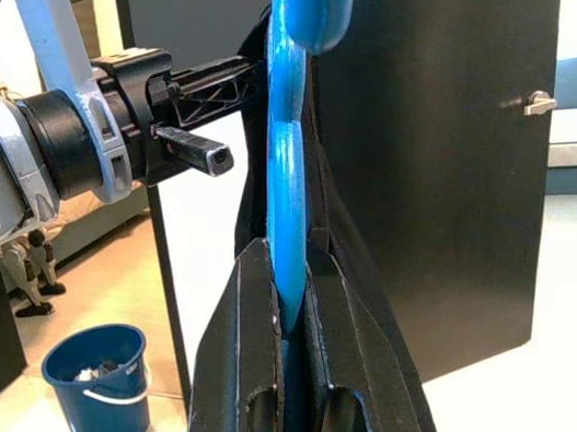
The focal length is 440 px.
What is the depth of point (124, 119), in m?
0.200
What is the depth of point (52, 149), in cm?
18.6
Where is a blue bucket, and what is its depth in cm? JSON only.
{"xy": [105, 395], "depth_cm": 104.1}
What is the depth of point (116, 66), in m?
0.202
